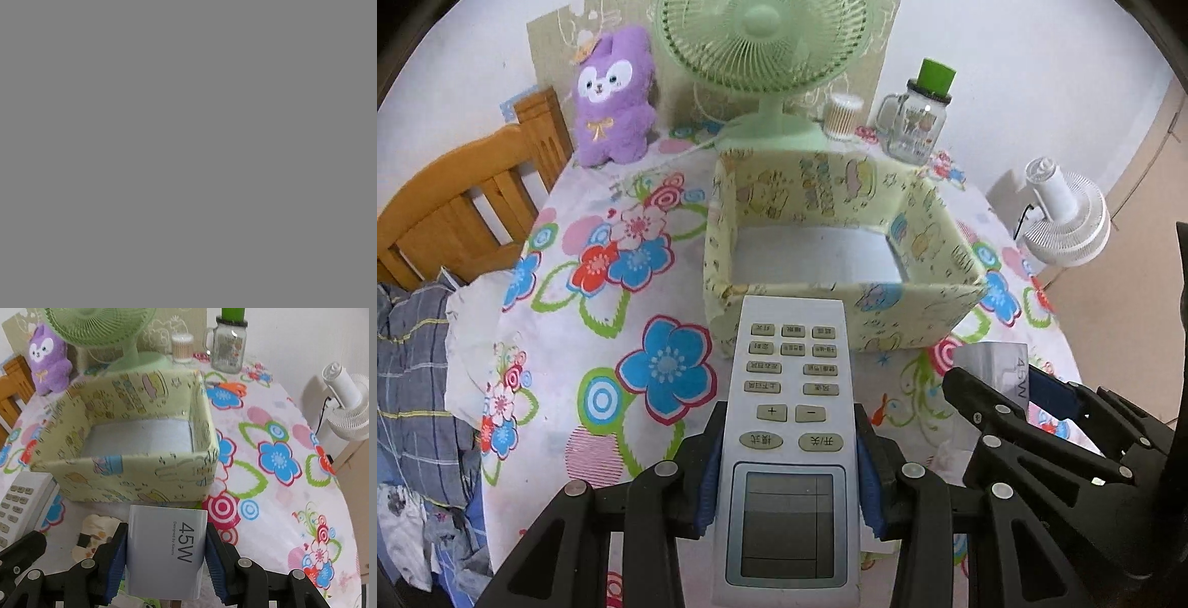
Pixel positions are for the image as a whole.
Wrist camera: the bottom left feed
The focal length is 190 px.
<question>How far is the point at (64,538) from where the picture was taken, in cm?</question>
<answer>The camera is separated from the point at (64,538) by 19.6cm.</answer>
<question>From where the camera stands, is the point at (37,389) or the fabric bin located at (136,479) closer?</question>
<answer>Checking the point at (37,389) against the fabric bin located at (136,479), the one with less depth is the fabric bin located at (136,479).</answer>
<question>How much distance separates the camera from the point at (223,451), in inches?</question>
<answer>The point at (223,451) sits 11.0in from the camera.</answer>
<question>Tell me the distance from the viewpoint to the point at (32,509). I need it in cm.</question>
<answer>From where the picture was taken, the point at (32,509) is about 9.3cm away.</answer>
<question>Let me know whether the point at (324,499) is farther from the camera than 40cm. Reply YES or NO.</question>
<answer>NO</answer>
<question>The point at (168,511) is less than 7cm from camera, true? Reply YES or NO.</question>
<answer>NO</answer>
